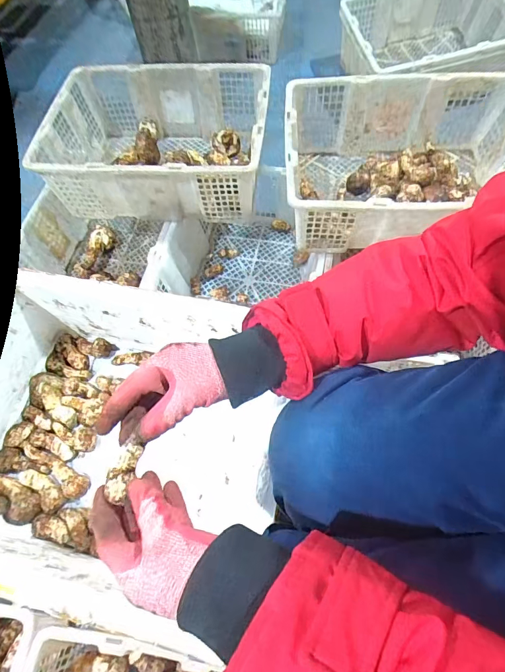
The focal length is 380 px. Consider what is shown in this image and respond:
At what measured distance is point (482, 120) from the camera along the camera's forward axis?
0.815 metres

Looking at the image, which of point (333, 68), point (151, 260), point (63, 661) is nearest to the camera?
point (63, 661)

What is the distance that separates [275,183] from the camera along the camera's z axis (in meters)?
0.962

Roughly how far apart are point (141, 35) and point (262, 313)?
111.5 cm

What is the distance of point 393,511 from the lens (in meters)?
0.305

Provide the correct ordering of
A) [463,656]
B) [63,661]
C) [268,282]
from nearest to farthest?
[463,656]
[63,661]
[268,282]

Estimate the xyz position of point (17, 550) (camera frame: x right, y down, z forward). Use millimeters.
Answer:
(-332, 304, 535)

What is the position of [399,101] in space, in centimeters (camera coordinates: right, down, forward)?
(31.2, -49.8, 80.3)

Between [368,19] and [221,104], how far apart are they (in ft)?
2.092

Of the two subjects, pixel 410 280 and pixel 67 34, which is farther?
pixel 67 34

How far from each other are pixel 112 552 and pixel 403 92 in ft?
3.070

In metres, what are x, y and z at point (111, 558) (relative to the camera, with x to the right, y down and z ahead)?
(-0.107, 0.169, 0.288)

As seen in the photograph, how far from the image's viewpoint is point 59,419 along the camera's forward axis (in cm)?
71.4

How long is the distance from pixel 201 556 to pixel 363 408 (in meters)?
0.170

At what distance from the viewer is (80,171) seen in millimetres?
737

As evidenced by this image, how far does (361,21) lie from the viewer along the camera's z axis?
1167mm

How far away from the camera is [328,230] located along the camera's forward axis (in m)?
0.723

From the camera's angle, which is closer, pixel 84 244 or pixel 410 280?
pixel 410 280

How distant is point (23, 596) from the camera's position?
1.427ft

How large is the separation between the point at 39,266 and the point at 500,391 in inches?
37.94

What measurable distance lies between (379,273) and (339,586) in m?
0.257

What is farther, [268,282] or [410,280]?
[268,282]

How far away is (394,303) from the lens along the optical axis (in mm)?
350
